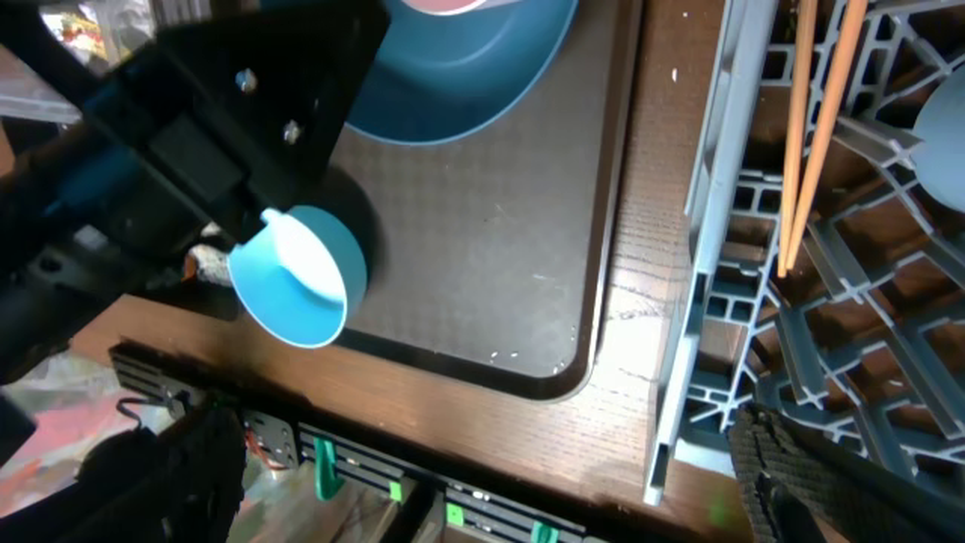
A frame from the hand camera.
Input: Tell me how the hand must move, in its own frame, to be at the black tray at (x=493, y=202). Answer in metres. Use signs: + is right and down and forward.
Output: [0.009, 0.028, 0.254]
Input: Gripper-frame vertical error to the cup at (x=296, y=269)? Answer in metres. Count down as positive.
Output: 0.110
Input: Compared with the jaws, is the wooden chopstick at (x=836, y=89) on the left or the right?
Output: right
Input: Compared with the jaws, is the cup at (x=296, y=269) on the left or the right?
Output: left
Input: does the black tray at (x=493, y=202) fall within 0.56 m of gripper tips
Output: yes
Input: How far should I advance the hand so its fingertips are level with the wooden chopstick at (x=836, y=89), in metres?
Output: 0.164
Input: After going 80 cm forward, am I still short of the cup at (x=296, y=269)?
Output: no
